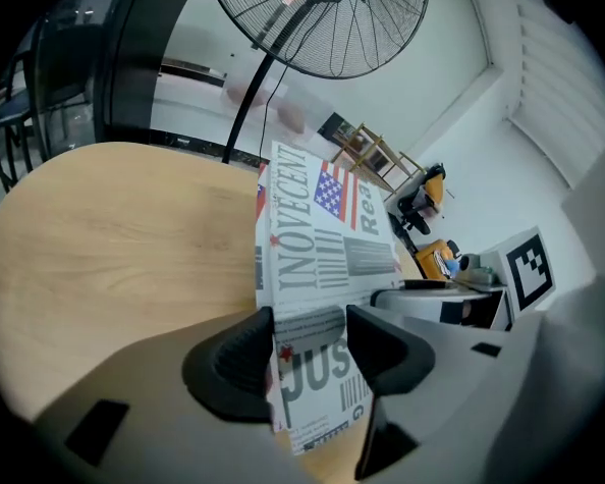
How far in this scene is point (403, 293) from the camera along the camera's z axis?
0.352 ft

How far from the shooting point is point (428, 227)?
170.4 cm

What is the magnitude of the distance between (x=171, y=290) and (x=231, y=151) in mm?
709

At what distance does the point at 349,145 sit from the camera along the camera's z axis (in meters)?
1.22

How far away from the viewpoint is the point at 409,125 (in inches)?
42.58

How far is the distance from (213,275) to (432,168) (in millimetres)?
2307

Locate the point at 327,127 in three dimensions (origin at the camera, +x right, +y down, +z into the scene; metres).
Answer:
(0.207, -0.957, 1.090)

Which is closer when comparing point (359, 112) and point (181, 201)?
point (181, 201)

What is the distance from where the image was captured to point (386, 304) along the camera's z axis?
0.11 meters

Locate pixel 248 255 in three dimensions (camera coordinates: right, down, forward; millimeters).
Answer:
(-62, 15, 170)

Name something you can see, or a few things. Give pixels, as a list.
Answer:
- book (322,240)
- tall standing fan (322,20)

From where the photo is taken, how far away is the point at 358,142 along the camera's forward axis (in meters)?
1.21

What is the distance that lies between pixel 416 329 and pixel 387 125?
1.66 meters

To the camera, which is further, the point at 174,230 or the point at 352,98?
the point at 352,98

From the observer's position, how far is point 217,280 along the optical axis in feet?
0.45

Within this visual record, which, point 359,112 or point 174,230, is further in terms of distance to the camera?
point 359,112

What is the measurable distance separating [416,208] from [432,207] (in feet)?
0.84

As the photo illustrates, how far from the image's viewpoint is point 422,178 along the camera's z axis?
154.3 cm
